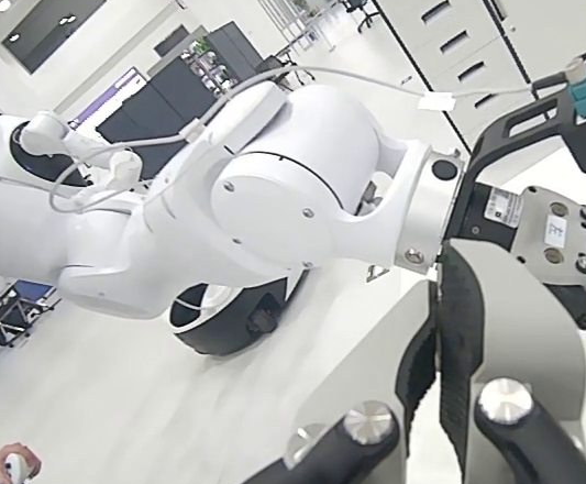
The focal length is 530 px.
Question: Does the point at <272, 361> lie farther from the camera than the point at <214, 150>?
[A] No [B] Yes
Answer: [B] Yes

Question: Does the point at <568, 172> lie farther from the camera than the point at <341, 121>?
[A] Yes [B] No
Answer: [A] Yes

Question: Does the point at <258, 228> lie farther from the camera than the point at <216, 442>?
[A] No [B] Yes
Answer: [A] No

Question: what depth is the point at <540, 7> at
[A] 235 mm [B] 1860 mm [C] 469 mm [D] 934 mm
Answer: [B] 1860 mm

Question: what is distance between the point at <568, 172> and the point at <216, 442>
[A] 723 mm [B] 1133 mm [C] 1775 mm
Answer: [C] 1775 mm

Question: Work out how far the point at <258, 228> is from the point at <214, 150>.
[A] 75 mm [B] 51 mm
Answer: [B] 51 mm

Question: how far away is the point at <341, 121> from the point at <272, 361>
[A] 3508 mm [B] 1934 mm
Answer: [B] 1934 mm

